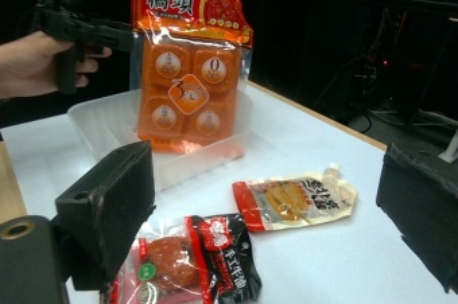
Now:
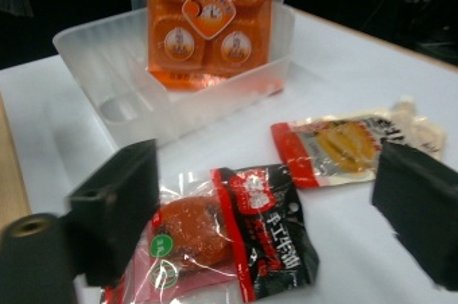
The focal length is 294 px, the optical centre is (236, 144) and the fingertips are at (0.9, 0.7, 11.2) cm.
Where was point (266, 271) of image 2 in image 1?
[222, 290]
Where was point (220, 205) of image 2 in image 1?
[191, 243]
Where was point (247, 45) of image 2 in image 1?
[216, 120]
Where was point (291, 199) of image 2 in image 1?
[244, 239]
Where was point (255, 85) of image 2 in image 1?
[221, 151]
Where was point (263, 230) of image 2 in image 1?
[222, 262]
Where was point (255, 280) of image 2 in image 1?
[214, 298]
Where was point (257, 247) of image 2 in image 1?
[217, 274]
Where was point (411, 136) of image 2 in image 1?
[335, 194]
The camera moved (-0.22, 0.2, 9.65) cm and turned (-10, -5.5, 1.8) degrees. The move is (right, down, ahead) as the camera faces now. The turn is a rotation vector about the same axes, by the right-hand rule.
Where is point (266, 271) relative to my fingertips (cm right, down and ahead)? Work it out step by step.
Same point in image 1: (222, 290)
Lens distortion: small
Corrected for the turn = (222, 290) rotated by (10, 5.5, -1.8) degrees = (254, 231)
Shift in y = 231 - 271 = -40 px
Pixels from centre = 231 - 144 = 87 px
Depth = (focal length * move down - pixels from centre * move ahead) / shift = (294 * 0.2 - 87 * 9.65) / (-40) = (58.8 - 839.55) / (-40) = -780.75 / (-40) = 19.5 cm
Right of the camera = (x - centre x) * depth / focal length = (266 - 236) * 19.5 / 294 = 2.0 cm
Down from the camera = (y - centre y) * depth / focal length = (271 - 144) * 19.5 / 294 = 8.4 cm
Offset = (right, down, depth) - fingertips = (2.0, 8.4, 19.5) - (0.9, 0.7, 11.2) = (1.1, 7.7, 8.3) cm
Would the fingertips close on that exact spot? no
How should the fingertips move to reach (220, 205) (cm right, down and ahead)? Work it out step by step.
Same point in image 1: (191, 243)
Lens distortion: small
Corrected for the turn = (191, 243) rotated by (10, 5.5, -1.8) degrees = (223, 189)
Shift in y = 189 - 205 = -16 px
Pixels from centre = 189 - 144 = 45 px
Depth = (focal length * move down - pixels from centre * move ahead) / shift = (294 * 0.2 - 45 * 9.65) / (-16) = (58.8 - 434.25) / (-16) = -375.45 / (-16) = 23.5 cm
Right of the camera = (x - centre x) * depth / focal length = (220 - 236) * 23.5 / 294 = -1.3 cm
Down from the camera = (y - centre y) * depth / focal length = (205 - 144) * 23.5 / 294 = 4.9 cm
Offset = (right, down, depth) - fingertips = (-1.3, 4.9, 23.5) - (0.9, 0.7, 11.2) = (-2.2, 4.2, 12.3) cm
Would the fingertips close on that exact spot? no
